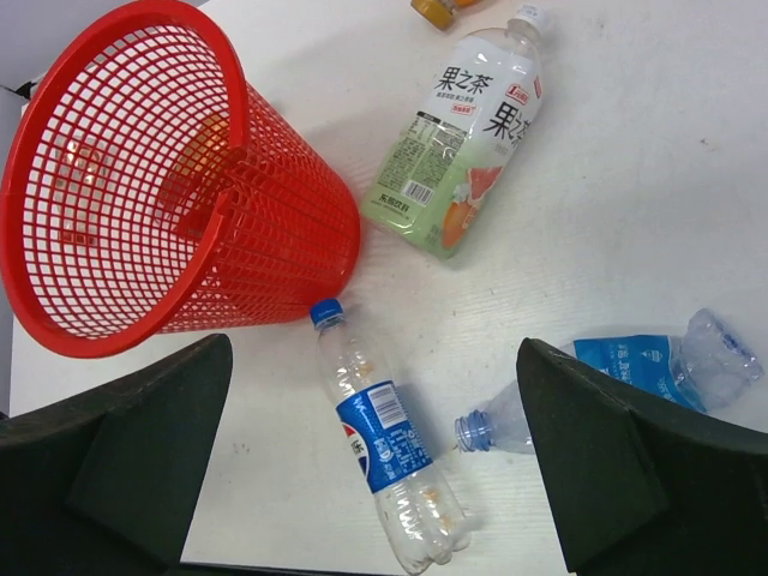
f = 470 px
- Reading the picture as a north-up map, is the blue-capped Pepsi bottle at x=420, y=510 further north than the blue cap at x=327, y=309?
- no
- If the photo is rotated 90 degrees clockwise, which ends up farther right: the blue cap at x=327, y=309 or the blue-capped Pepsi bottle at x=420, y=510?
- the blue cap
